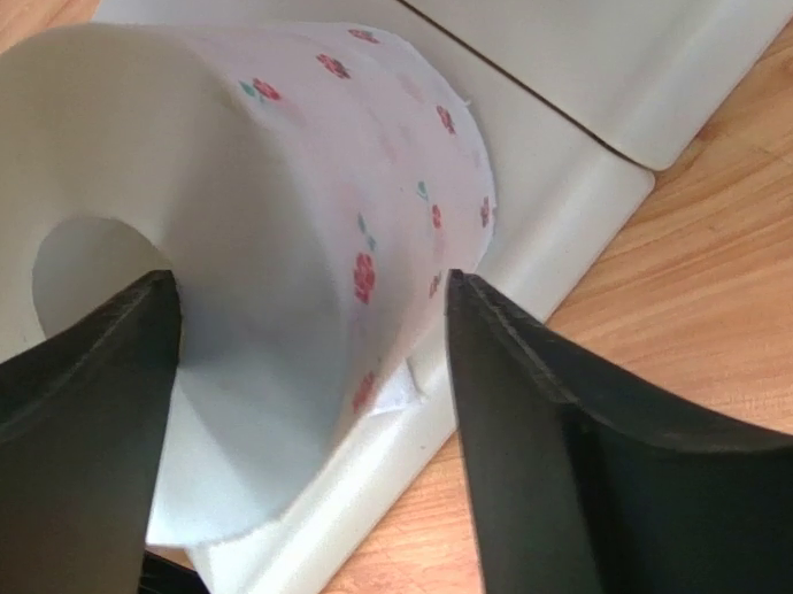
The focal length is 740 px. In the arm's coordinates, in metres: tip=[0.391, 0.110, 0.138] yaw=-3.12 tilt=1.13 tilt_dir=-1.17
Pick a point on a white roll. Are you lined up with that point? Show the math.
White roll: pixel (277, 144)
Spot straight below the gripper: (309, 294)
Gap right in the picture ≈ 0.013 m, ignoring height (the point only appears left of the landing spot because of the viewpoint)
Gap up in the picture ≈ 0.025 m
Picture right, in the arm's axes = (cos(yaw), sin(yaw)) = (cos(-3.12), sin(-3.12)) = (-1.000, -0.022)
Picture up, in the arm's axes = (-sin(yaw), cos(yaw)) = (0.022, -1.000)
Move = gap right * picture right + gap up * picture up = 0.013 * (-1.000, -0.022) + 0.025 * (0.022, -1.000) = (-0.012, -0.025) m
Goal = tip + move = (0.391, 0.110) + (-0.012, -0.025) = (0.379, 0.085) m
Length of the move = sqrt((-0.012)^2 + (-0.025)^2) = 0.028 m
Lined up (within 0.02 m)? 0.028 >= 0.02, so no
